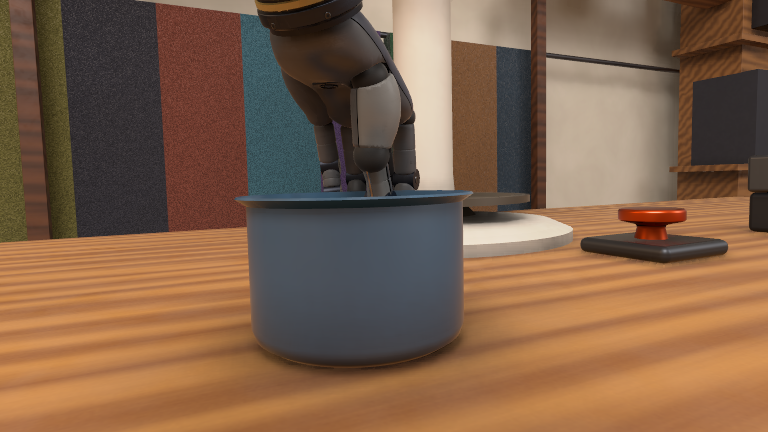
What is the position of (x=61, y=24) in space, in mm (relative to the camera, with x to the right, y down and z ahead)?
(-915, -543, 1339)

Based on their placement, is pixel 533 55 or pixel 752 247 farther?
pixel 533 55

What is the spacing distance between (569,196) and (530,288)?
2.220 m

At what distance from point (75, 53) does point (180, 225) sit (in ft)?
1.873

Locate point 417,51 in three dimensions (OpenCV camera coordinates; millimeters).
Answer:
(49, -242, 693)

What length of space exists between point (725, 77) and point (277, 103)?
86.15 inches

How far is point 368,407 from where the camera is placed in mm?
188

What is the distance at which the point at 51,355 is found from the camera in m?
0.256

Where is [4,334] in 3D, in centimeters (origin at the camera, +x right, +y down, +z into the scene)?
(-23.8, 7.4, 29.6)

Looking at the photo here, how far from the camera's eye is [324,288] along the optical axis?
0.219 meters

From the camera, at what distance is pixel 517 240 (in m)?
0.559

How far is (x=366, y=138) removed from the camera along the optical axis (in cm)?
28.1

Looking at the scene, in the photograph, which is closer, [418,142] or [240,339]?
[240,339]

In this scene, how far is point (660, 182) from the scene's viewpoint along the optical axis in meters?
2.740

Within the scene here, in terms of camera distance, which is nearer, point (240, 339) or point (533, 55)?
point (240, 339)

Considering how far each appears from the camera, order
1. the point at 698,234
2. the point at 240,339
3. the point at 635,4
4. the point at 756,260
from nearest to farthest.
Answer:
the point at 240,339
the point at 756,260
the point at 698,234
the point at 635,4

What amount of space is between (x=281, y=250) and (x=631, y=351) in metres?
0.184

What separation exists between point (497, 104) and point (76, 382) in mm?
1982

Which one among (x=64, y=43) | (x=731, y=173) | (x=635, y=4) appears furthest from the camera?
(x=635, y=4)

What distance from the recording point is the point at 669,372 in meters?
0.215

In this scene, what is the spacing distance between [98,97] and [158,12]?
317mm

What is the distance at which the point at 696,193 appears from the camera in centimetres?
248.0

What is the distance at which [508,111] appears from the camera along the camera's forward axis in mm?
2044
